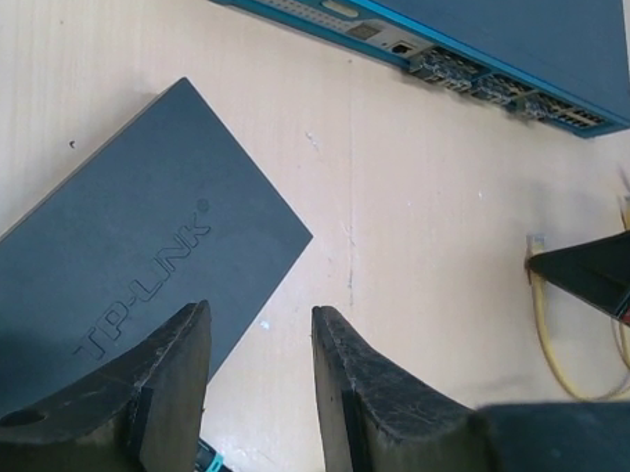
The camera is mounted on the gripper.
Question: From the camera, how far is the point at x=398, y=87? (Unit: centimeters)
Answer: Estimated at 37.0 cm.

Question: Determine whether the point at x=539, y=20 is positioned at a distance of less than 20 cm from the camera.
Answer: No.

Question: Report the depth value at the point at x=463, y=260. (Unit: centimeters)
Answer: I'd estimate 39.7 cm.

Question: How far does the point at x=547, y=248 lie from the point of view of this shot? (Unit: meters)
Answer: The point at x=547, y=248 sits about 0.480 m away.

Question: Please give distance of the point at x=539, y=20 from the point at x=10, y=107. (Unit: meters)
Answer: roughly 0.375 m

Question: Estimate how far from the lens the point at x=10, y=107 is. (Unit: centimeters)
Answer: The depth is 20.9 cm.

